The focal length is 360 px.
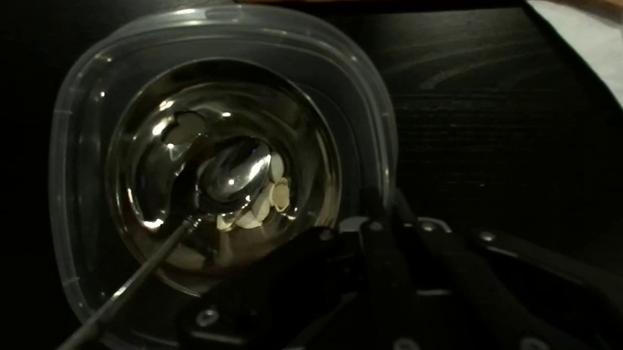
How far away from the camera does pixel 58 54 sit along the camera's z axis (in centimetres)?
25.5

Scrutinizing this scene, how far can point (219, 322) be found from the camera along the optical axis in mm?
83

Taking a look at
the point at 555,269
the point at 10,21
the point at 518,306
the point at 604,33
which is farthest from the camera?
the point at 10,21

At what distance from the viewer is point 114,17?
0.249m

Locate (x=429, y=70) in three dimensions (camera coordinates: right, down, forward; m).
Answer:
(0.073, -0.067, 0.227)

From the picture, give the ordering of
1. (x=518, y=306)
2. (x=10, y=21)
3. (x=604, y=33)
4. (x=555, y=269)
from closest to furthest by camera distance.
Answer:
(x=518, y=306)
(x=555, y=269)
(x=604, y=33)
(x=10, y=21)

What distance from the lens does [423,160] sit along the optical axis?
0.762 ft

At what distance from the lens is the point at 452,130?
0.751ft

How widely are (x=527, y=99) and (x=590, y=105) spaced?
0.036 metres

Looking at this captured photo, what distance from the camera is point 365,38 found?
230 millimetres

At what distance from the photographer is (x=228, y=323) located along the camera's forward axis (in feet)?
0.274

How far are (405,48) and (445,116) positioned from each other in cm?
5.0

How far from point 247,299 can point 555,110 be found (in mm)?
223

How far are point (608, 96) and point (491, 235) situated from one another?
16.8 cm

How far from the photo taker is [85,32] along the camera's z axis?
9.91 inches

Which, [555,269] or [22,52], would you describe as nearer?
[555,269]

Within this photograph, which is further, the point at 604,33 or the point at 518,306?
the point at 604,33

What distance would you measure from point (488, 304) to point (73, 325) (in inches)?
11.92

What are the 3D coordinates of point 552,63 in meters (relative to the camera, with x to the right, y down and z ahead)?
(0.146, -0.069, 0.219)

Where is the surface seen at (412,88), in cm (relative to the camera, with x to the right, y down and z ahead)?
(6.3, -5.7, 23.0)

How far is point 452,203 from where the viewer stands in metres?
0.233

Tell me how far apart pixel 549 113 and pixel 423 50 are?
0.286ft

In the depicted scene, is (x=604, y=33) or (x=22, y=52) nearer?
(x=604, y=33)
